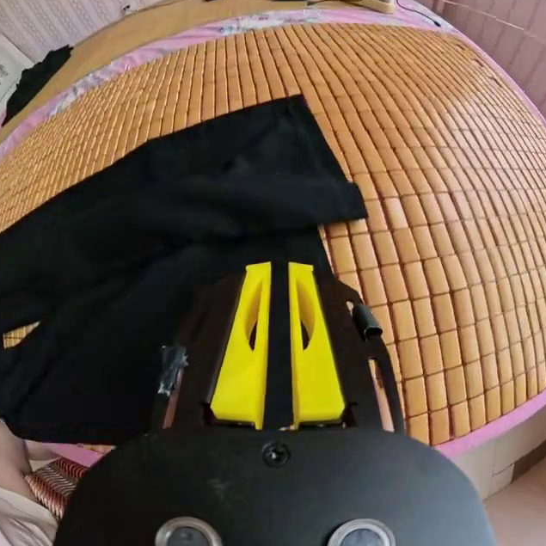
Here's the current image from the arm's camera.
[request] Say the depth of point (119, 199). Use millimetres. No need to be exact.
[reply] ~273 mm.
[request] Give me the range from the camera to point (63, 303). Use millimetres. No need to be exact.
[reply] ~249 mm.
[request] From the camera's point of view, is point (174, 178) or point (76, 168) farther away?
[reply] Point (76, 168).
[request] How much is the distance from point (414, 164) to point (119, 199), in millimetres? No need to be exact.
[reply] ~381 mm.
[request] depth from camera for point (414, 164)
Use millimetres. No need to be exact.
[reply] ~248 mm.
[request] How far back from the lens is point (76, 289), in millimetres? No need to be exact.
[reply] ~254 mm.
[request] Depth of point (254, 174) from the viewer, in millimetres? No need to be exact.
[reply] ~258 mm.
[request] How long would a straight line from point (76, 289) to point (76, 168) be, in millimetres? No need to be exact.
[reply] ~260 mm.
